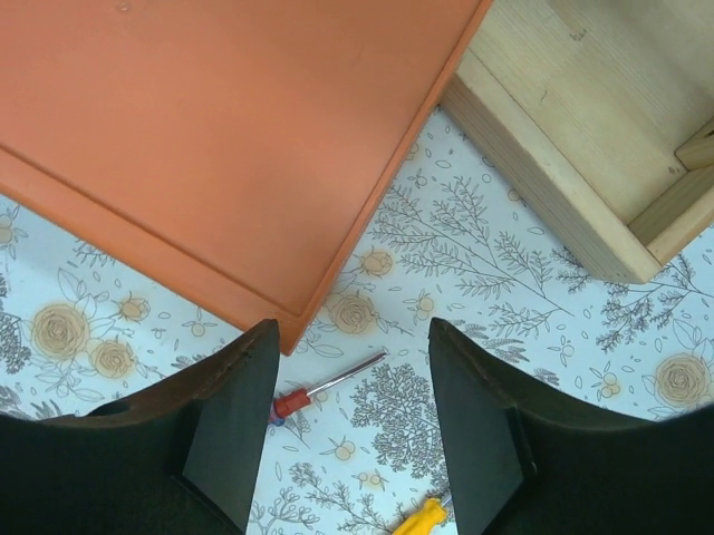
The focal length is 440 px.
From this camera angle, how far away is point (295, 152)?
16.0 centimetres

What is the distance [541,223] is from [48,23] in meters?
0.29

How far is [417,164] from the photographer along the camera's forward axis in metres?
0.30

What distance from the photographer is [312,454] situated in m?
0.31

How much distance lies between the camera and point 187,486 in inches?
2.85

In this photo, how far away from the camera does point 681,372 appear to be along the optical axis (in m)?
0.31

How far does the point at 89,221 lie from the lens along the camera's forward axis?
15.7cm

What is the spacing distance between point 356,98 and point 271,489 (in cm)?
27.2

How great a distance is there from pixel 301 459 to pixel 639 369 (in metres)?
0.25

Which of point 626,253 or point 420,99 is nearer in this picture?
point 420,99

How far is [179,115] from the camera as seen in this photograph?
15.8 centimetres

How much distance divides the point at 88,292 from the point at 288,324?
217 mm

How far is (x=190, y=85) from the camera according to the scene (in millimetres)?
158

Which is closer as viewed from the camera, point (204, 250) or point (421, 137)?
point (204, 250)

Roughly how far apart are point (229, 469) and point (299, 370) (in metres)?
0.21

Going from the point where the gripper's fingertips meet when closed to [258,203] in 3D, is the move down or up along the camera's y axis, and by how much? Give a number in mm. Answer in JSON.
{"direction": "up", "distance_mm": 44}

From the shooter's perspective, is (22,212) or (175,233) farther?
(22,212)

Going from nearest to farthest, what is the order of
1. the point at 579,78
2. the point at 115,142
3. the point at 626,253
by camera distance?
the point at 115,142
the point at 626,253
the point at 579,78

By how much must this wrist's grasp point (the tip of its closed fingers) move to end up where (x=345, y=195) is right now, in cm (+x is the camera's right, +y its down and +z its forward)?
(-0.3, -4.7, 1.1)

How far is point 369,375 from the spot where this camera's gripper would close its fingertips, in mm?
168

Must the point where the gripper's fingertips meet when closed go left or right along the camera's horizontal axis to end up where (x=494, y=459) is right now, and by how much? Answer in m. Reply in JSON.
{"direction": "right", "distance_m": 0.027}

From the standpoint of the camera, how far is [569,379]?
0.31 meters

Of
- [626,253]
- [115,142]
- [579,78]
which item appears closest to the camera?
[115,142]

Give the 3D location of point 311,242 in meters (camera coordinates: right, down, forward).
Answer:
(-0.017, -0.011, 0.161)

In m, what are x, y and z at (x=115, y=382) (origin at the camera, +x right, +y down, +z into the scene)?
(-0.171, 0.078, 0.307)

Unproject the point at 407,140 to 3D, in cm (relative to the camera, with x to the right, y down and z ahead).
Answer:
(1.8, -4.8, 16.0)

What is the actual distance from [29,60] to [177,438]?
162 millimetres
